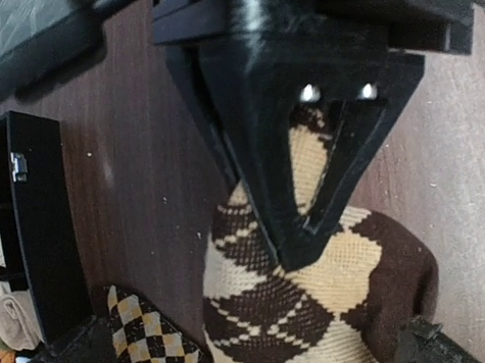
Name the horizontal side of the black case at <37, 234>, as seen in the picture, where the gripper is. right
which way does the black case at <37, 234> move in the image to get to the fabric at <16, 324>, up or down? down
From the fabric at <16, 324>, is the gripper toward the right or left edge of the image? right
